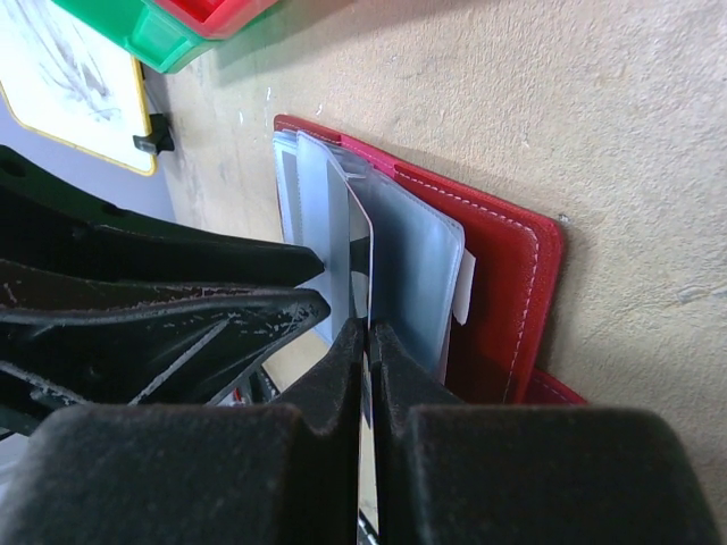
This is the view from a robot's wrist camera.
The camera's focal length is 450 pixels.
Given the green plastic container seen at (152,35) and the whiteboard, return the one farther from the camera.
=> the whiteboard
